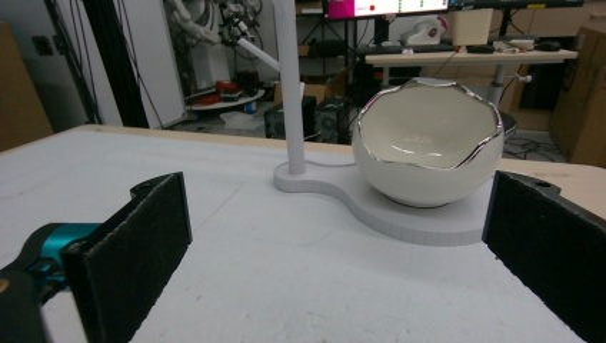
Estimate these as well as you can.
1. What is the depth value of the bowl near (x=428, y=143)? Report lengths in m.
Approximately 0.32 m
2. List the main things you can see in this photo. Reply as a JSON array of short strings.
["white bowl with a wavy silver rim", "white stand with an upright post", "white tabletop", "black gripper fingers", "robot arm in the background", "desk in the background", "screen"]
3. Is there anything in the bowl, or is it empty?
It looks empty
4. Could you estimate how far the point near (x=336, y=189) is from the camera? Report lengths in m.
Approximately 0.34 m
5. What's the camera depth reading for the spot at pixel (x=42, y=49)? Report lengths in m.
Approximately 1.98 m
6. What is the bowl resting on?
The base of the white stand
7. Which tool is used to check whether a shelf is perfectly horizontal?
A spirit level
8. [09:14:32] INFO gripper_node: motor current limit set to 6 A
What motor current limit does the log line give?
6 A
